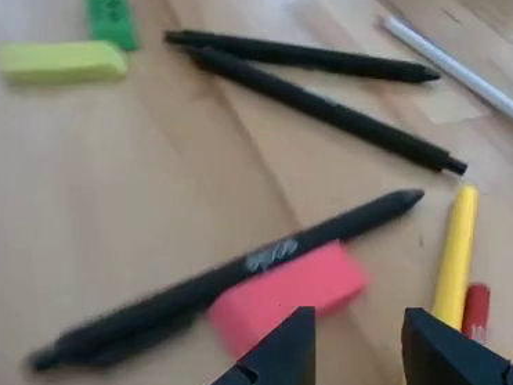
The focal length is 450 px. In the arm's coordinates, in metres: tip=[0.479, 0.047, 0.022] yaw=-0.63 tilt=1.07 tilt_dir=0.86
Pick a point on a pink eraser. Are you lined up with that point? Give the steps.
Pink eraser: pixel (291, 295)
Spot straight below the gripper: (342, 380)
Gap right in the picture ≈ -0.016 m
Gap up in the picture ≈ 0.023 m
Picture right, in the arm's axes = (cos(yaw), sin(yaw)) = (cos(-0.63), sin(-0.63)) = (0.808, -0.589)
Picture up, in the arm's axes = (-sin(yaw), cos(yaw)) = (0.589, 0.808)
Move = gap right × picture right + gap up × picture up = -0.016 × (0.808, -0.589) + 0.023 × (0.589, 0.808) = (0.001, 0.028) m
Goal = tip + move = (0.479, 0.047) + (0.001, 0.028) = (0.480, 0.075) m
Length of the move = √(0.001² + 0.028²) = 0.028 m
Lined up (within 0.02 m)? 0.028 ≥ 0.02, so no
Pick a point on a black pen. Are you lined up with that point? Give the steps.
Black pen: pixel (228, 279)
Spot straight below the gripper: (342, 380)
Gap right in the picture ≈ -0.037 m
Gap up in the picture ≈ 0.026 m
Picture right, in the arm's axes = (cos(yaw), sin(yaw)) = (cos(-0.63), sin(-0.63)) = (0.808, -0.589)
Picture up, in the arm's axes = (-sin(yaw), cos(yaw)) = (0.589, 0.808)
Move = gap right × picture right + gap up × picture up = -0.037 × (0.808, -0.589) + 0.026 × (0.589, 0.808) = (-0.015, 0.043) m
Goal = tip + move = (0.479, 0.047) + (-0.015, 0.043) = (0.464, 0.090) m
Length of the move = √((-0.015)² + 0.043²) = 0.046 m
Lined up (within 0.02 m)? 0.046 ≥ 0.02, so no
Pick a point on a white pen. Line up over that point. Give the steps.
White pen: pixel (490, 92)
Spot straight below the gripper: (342, 380)
Gap right in the picture ≈ 0.085 m
Gap up in the picture ≈ 0.166 m
Picture right, in the arm's axes = (cos(yaw), sin(yaw)) = (cos(-0.63), sin(-0.63)) = (0.808, -0.589)
Picture up, in the arm's axes = (-sin(yaw), cos(yaw)) = (0.589, 0.808)
Move = gap right × picture right + gap up × picture up = 0.085 × (0.808, -0.589) + 0.166 × (0.589, 0.808) = (0.166, 0.084) m
Goal = tip + move = (0.479, 0.047) + (0.166, 0.084) = (0.645, 0.131) m
Length of the move = √(0.166² + 0.084²) = 0.186 m
Lined up already (within 0.02 m)? 0.186 ≥ 0.02, so no
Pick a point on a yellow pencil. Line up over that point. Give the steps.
Yellow pencil: pixel (452, 259)
Spot straight below the gripper: (342, 380)
Gap right in the picture ≈ 0.041 m
Gap up in the picture ≈ 0.045 m
Picture right, in the arm's axes = (cos(yaw), sin(yaw)) = (cos(-0.63), sin(-0.63)) = (0.808, -0.589)
Picture up, in the arm's axes = (-sin(yaw), cos(yaw)) = (0.589, 0.808)
Move = gap right × picture right + gap up × picture up = 0.041 × (0.808, -0.589) + 0.045 × (0.589, 0.808) = (0.060, 0.012) m
Goal = tip + move = (0.479, 0.047) + (0.060, 0.012) = (0.539, 0.059) m
Length of the move = √(0.060² + 0.012²) = 0.061 m
Lined up already (within 0.02 m)? 0.061 ≥ 0.02, so no
